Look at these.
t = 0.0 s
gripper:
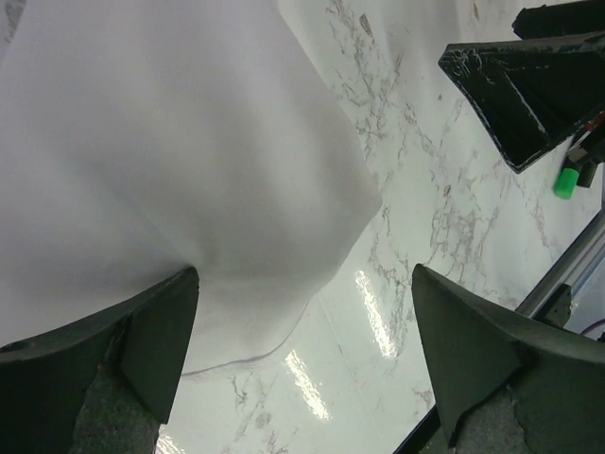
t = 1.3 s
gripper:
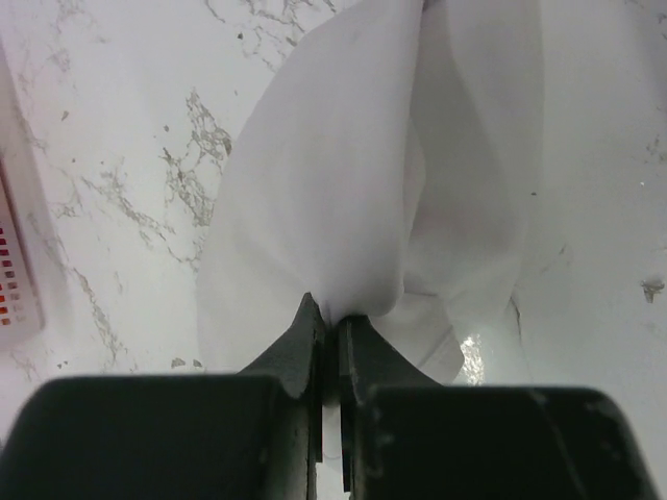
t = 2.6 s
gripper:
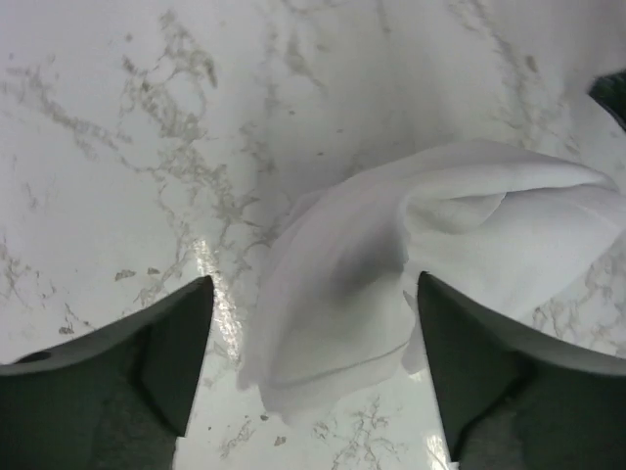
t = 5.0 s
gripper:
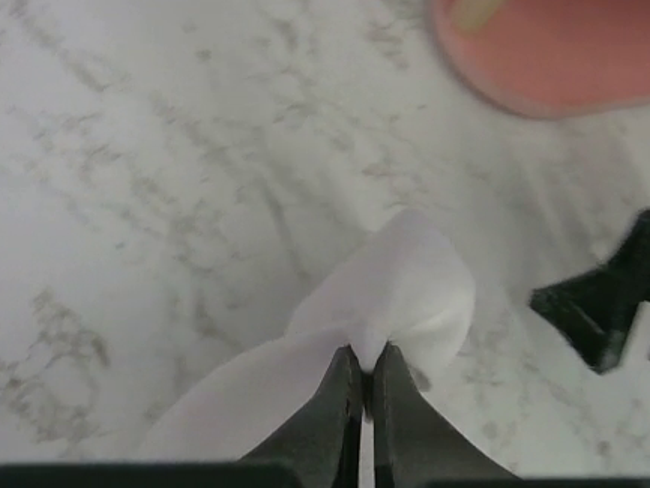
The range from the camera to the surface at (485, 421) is 15.9 inches.
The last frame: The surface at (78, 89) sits 16.3 inches from the camera.
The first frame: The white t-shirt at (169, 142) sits 7.2 inches from the camera.
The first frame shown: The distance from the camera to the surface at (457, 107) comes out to 12.6 inches.
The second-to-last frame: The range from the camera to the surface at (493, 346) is 3.4 inches.
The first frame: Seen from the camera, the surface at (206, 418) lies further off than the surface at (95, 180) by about 2.7 inches.
